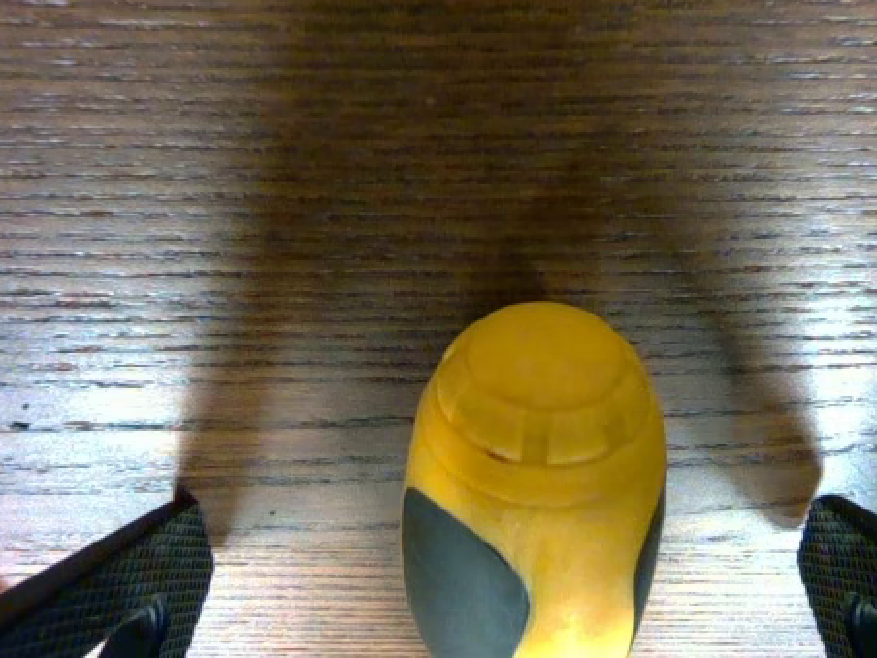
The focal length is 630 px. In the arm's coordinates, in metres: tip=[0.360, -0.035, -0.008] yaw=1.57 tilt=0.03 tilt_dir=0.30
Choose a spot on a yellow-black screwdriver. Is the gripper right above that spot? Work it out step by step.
Yellow-black screwdriver: at (532, 519)
Going straight down, the gripper lands at: (504, 519)
Error right in the picture ≈ 0.002 m
Error up in the picture ≈ 0.032 m
Picture right, in the arm's axes = (cos(yaw), sin(yaw)) = (cos(1.57), sin(1.57)) = (0.001, 1.000)
Picture up, in the arm's axes = (-sin(yaw), cos(yaw)) = (-1.000, 0.001)
Move = error right × picture right + error up × picture up = 0.002 × (0.001, 1.000) + 0.032 × (-1.000, 0.001) = (-0.032, 0.002) m
Target = tip + move = (0.360, -0.035) + (-0.032, 0.002) = (0.328, -0.033) m
Length of the move = √((-0.032)² + 0.002²) = 0.032 m
Lined up (within 0.02 m)? 0.032 ≥ 0.02, so no
